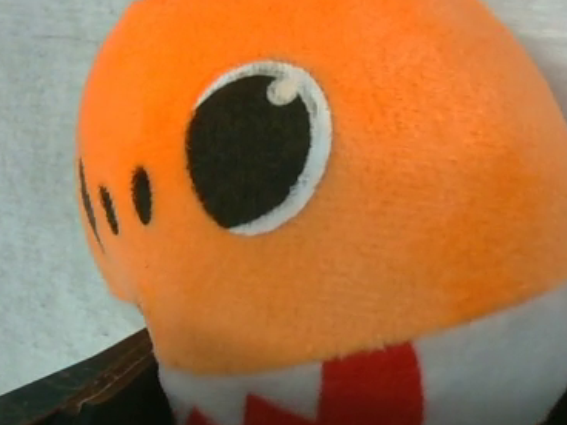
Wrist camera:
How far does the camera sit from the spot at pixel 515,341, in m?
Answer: About 0.075 meters.
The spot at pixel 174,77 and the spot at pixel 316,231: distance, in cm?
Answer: About 3.2 centimeters.
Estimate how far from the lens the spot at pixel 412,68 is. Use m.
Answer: About 0.079 meters.
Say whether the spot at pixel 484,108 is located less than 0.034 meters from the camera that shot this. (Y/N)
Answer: N.
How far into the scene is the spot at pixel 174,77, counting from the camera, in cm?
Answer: About 9.1 centimeters.
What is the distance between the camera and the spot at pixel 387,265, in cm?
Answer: About 7.6 centimeters.
